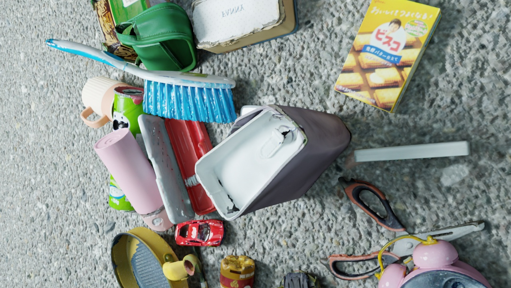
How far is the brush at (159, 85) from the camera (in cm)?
60.4
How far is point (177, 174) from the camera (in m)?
0.595
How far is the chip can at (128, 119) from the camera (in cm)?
70.1
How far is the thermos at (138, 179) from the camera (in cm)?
65.7
